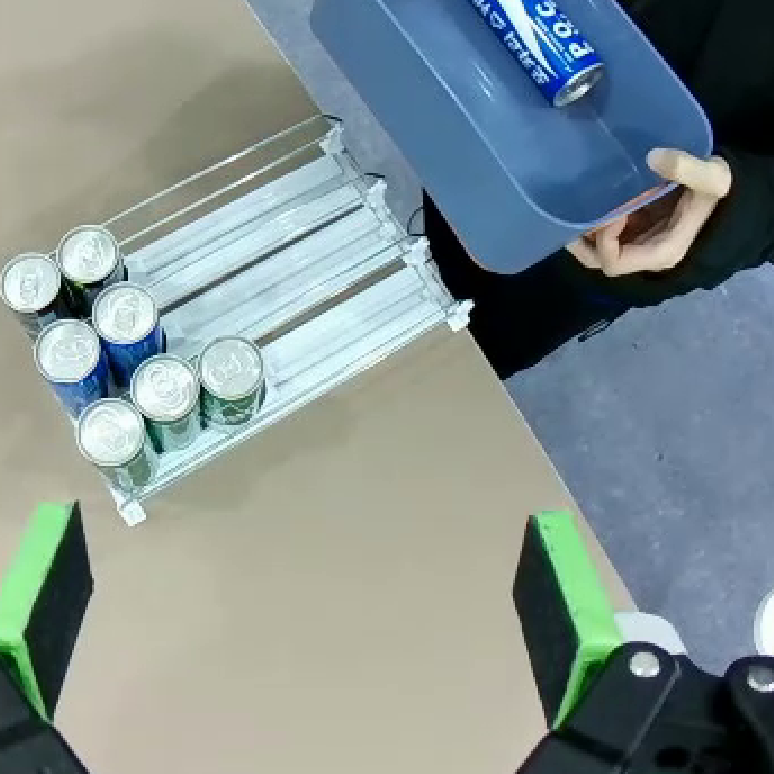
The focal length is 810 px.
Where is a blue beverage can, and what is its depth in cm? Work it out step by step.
Position in the image: (73, 361)
Edges: (48, 381), (100, 345)
Apparent size = √((100 − 48)² + (381 − 345)²) = 63 px
True size ≈ 4.9 cm
Distance from the camera = focal length × true size ÷ apparent size = 810 × 4.9 ÷ 63 = 63.0 cm
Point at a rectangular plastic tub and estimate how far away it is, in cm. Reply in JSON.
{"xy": [568, 163], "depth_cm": 59.6}
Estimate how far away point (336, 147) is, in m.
0.840
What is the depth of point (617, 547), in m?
1.644
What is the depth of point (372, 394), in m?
0.755
